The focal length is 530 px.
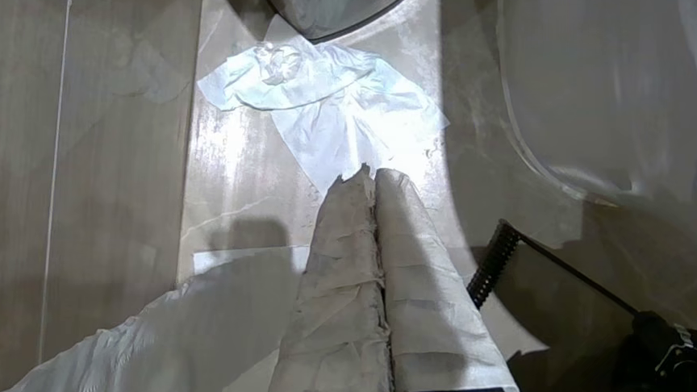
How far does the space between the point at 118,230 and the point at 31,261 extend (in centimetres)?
12.0

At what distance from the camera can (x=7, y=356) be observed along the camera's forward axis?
0.29 m

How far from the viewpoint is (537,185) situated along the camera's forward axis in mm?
616

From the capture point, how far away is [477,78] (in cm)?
61.4

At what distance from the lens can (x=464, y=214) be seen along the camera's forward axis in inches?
24.03

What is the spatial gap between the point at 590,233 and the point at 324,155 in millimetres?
319

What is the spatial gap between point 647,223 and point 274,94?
1.483ft

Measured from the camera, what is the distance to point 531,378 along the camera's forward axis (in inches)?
24.14

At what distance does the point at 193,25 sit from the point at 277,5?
0.10 meters

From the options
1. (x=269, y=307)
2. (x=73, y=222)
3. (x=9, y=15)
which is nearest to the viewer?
(x=9, y=15)

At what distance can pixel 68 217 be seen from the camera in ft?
1.11

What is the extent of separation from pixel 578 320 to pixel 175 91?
514 millimetres

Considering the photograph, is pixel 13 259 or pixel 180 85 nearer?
pixel 13 259

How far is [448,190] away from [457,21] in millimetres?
194

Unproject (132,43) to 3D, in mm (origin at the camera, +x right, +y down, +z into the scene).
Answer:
(-172, -121, 411)

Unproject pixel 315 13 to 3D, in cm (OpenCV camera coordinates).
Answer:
(-3.2, -17.7, 51.3)

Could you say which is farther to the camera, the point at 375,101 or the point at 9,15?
the point at 375,101

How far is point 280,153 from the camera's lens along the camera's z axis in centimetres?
59.3

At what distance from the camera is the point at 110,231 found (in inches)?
15.85

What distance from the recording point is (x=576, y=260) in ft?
2.01

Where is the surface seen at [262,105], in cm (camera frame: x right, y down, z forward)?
(-9.7, -10.1, 58.9)

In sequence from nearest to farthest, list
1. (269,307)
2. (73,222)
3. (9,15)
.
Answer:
(9,15)
(73,222)
(269,307)
